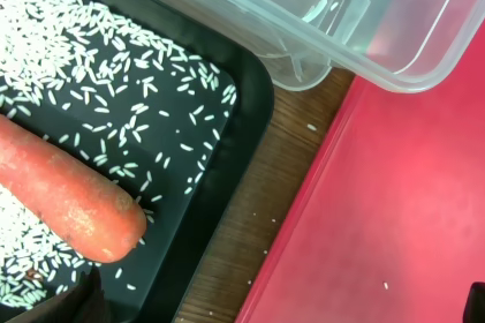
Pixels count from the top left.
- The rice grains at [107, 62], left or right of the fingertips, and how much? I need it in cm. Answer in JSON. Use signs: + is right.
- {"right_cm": -8.8}
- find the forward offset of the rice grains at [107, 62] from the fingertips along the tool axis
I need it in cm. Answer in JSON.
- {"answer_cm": 11.7}
